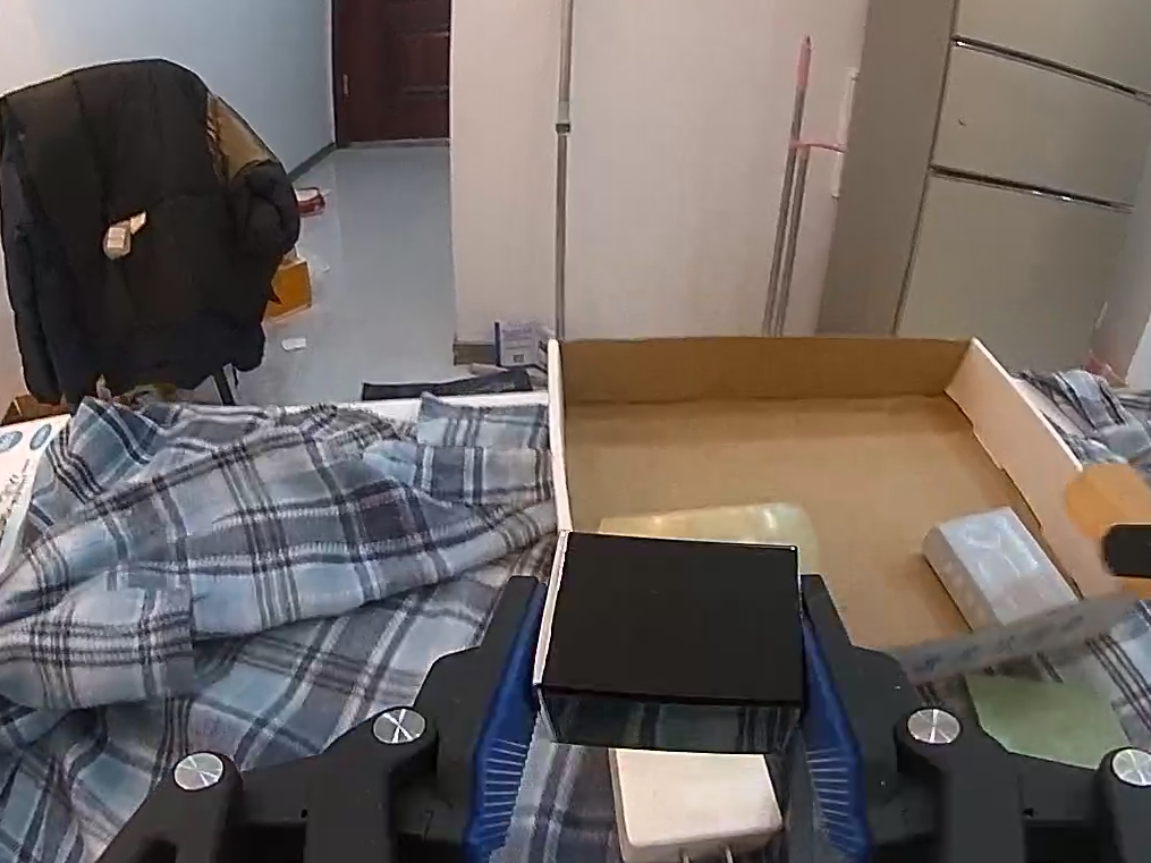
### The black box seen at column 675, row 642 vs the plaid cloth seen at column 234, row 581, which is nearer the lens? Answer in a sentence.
For the black box seen at column 675, row 642 versus the plaid cloth seen at column 234, row 581, closer to the camera is the black box.

